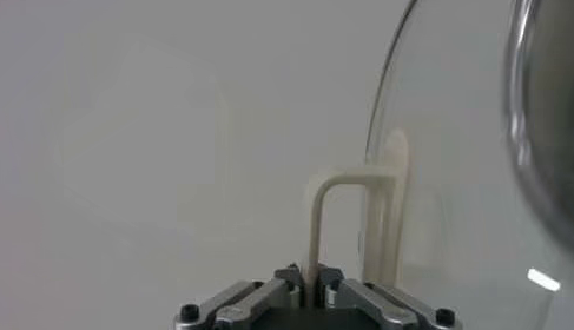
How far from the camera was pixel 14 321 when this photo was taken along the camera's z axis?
52.6 centimetres

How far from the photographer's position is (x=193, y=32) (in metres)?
0.445

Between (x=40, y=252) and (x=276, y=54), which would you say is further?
(x=40, y=252)

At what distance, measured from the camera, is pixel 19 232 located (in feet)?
1.692

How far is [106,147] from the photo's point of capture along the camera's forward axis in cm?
48.9

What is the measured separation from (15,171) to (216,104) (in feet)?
0.928

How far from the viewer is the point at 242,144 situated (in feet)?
1.562

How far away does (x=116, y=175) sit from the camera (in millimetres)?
496

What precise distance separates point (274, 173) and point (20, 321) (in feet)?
1.341

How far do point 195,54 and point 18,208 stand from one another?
1.039 ft

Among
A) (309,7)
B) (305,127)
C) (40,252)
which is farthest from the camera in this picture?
(40,252)

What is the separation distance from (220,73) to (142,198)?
0.189 meters

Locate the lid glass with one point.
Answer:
(443, 252)

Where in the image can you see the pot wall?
[573,134]

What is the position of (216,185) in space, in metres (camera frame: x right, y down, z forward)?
(-0.088, 0.026, 0.485)

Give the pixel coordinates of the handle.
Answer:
(325, 212)

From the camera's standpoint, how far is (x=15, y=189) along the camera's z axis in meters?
0.508

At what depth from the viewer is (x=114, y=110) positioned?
47.6 cm

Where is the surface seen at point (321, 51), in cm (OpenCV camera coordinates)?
(3.9, -12.8, 44.2)

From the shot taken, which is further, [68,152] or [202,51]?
[68,152]
